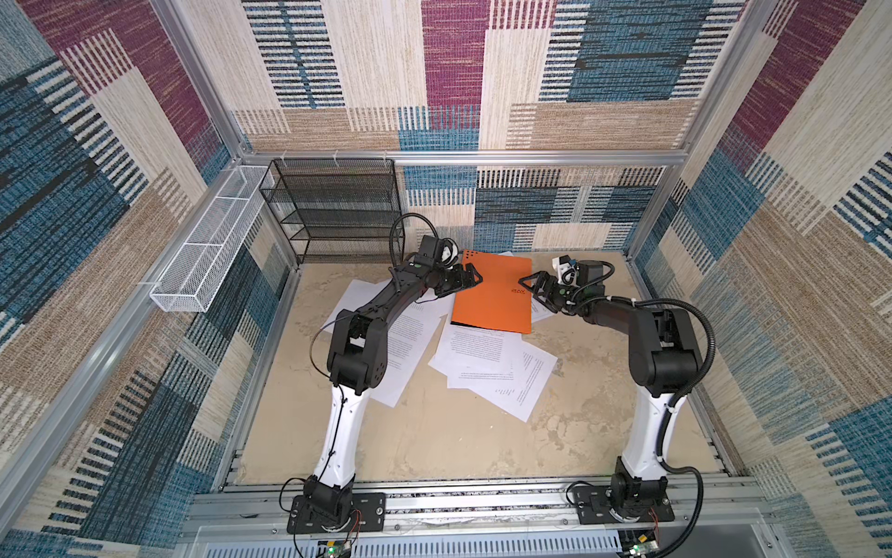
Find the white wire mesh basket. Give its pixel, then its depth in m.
(187, 282), 0.713 m
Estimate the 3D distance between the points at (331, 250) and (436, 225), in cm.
38.4
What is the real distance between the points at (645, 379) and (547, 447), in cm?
36.0
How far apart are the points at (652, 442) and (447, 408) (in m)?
0.458
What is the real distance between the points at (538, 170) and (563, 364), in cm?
56.1
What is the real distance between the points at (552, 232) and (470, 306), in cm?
40.3
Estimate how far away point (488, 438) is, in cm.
85.1
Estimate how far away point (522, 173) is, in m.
1.040
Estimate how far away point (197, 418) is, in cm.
79.4
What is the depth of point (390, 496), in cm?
77.9
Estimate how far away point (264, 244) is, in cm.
109.3
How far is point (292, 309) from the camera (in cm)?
111.3
